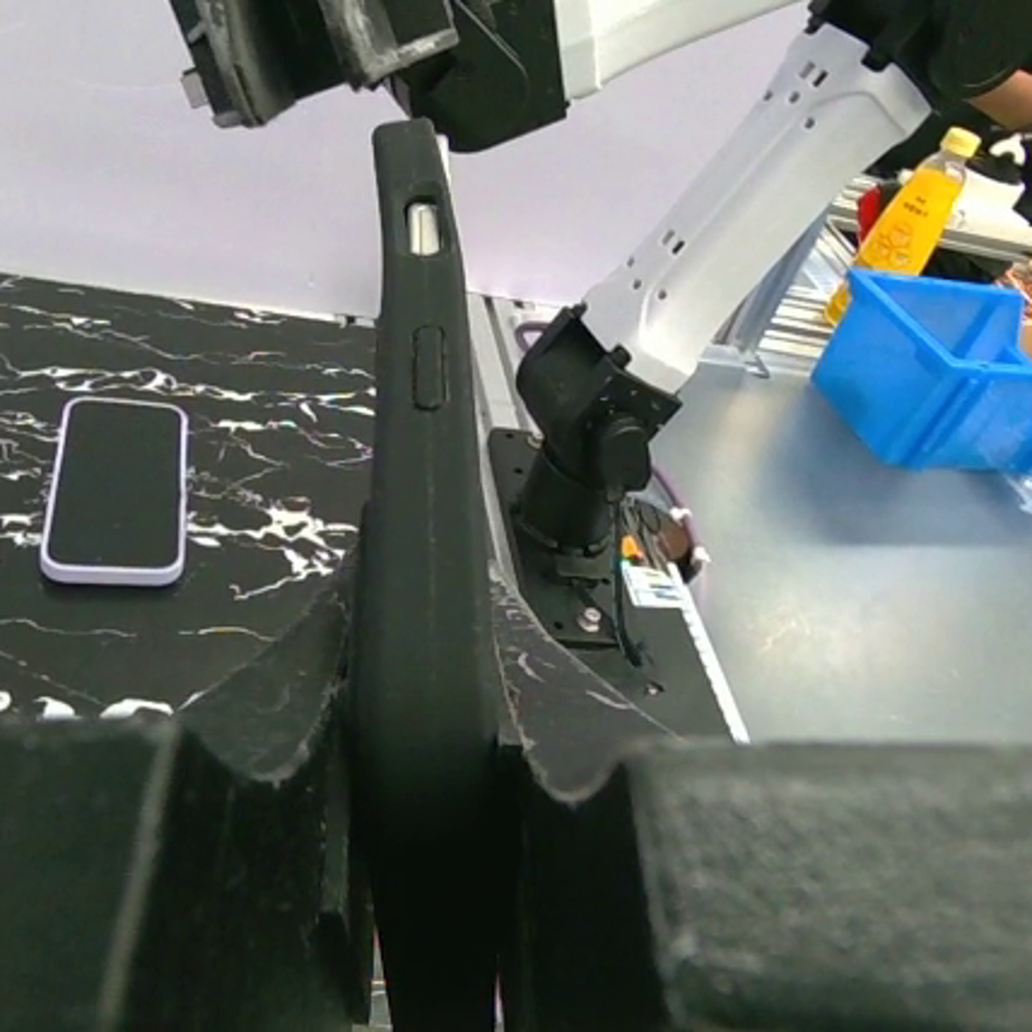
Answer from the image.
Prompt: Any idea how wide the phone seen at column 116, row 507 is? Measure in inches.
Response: 3.0in

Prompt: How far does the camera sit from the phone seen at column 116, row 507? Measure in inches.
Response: 21.3in

